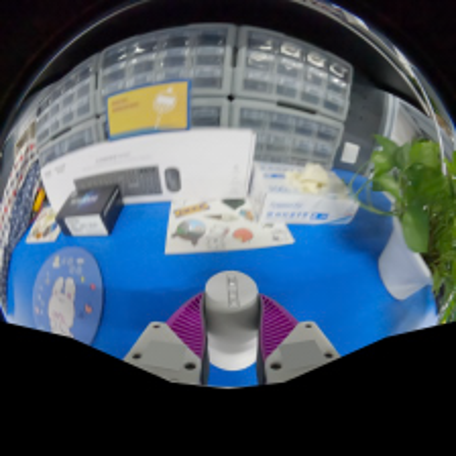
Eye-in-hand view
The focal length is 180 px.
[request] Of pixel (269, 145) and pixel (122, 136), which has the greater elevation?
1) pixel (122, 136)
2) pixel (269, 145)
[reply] 1
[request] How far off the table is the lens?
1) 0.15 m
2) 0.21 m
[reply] 2
